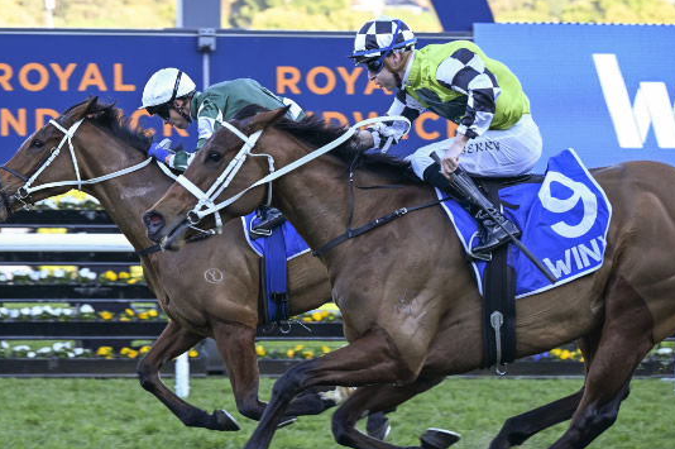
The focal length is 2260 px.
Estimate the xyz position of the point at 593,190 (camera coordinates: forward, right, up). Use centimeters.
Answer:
(873, 99, 13)

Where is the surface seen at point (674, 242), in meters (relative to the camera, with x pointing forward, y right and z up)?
(8.69, 1.30, -0.07)

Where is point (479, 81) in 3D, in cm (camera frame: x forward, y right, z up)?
(834, 53, 53)

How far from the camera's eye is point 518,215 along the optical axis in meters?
8.58

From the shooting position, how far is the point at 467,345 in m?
8.46

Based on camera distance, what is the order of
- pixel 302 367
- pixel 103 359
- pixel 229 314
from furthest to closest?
pixel 103 359 → pixel 229 314 → pixel 302 367

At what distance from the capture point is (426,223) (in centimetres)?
853

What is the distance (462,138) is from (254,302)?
2496 mm

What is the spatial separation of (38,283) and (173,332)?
4.27 metres

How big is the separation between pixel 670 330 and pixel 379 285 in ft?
4.52

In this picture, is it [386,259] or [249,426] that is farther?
[249,426]

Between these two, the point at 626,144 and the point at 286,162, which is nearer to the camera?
the point at 286,162

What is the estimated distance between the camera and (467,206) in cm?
864

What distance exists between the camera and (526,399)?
13.7 meters

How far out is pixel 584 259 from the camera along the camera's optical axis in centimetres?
847

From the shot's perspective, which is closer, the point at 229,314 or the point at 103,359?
the point at 229,314

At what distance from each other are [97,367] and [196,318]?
4.82m

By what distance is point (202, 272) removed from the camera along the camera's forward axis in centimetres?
1045

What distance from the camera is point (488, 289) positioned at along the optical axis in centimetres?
840

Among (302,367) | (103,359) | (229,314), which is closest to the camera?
(302,367)

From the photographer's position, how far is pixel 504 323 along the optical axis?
8.42 meters

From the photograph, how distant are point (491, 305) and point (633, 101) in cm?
822

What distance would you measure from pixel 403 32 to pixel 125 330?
22.3 feet
